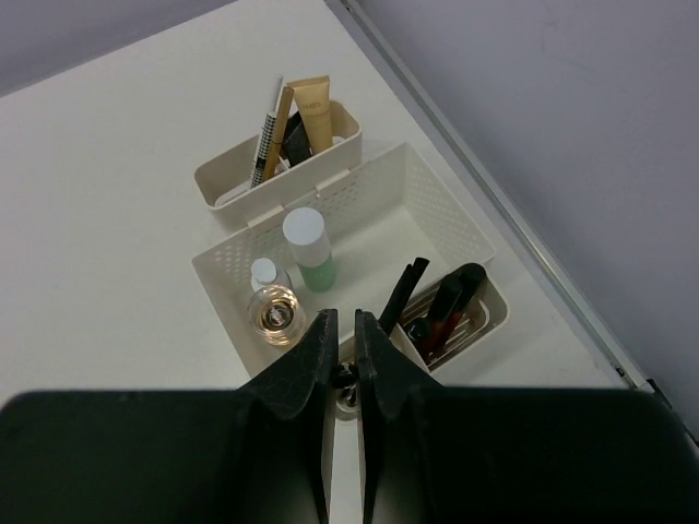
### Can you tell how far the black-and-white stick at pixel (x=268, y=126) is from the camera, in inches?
11.8 in

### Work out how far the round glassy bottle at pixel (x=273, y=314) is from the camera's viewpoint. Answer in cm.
30.0 cm

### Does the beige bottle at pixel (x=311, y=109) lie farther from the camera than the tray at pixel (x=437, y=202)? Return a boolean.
false

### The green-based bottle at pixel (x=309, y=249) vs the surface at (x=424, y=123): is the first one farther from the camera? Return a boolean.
false

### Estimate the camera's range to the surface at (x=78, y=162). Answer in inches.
18.5 in

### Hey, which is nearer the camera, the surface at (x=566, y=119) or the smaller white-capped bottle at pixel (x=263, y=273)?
the smaller white-capped bottle at pixel (x=263, y=273)

